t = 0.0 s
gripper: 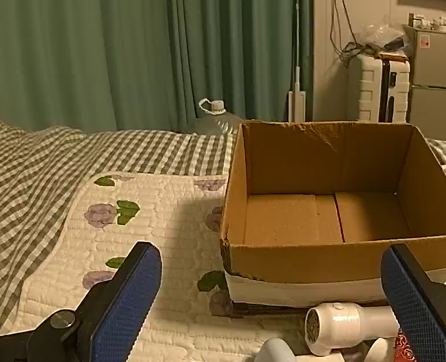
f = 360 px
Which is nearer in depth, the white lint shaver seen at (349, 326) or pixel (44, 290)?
The white lint shaver seen at (349, 326)
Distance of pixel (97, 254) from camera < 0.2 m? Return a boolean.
False
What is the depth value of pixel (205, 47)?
2.2 m
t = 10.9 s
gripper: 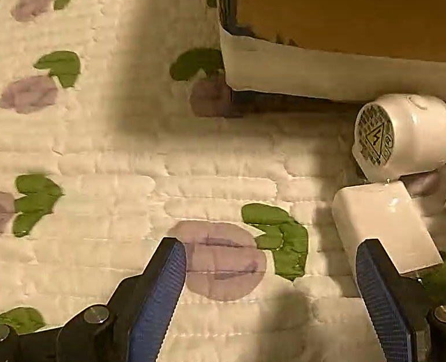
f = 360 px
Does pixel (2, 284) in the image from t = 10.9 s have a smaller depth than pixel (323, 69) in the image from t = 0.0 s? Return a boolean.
True
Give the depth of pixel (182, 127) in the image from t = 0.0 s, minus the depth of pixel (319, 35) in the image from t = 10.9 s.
2.3 m
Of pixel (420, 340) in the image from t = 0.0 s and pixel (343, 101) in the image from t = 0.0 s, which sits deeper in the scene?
Pixel (343, 101) in the image from t = 0.0 s
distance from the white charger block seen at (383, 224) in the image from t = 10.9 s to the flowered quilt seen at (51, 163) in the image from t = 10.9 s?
0.2 m
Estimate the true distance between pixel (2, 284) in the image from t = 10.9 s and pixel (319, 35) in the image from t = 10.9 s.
0.2 m
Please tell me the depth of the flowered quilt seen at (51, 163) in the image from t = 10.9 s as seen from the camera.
0.2 m
